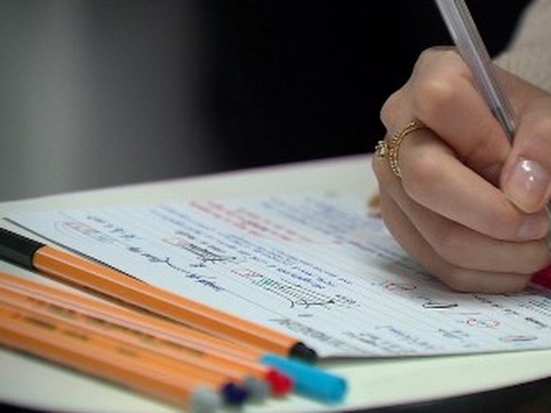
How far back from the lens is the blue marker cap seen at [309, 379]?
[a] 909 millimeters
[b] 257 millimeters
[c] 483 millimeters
c
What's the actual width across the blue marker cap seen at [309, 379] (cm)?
0.8 centimeters
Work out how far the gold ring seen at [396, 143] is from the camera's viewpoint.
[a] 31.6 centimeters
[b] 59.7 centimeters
b
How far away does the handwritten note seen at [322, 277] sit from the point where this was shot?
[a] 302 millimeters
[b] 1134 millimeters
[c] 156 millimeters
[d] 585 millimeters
d
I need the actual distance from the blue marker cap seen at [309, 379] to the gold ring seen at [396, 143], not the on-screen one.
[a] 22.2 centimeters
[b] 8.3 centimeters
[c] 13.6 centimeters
c
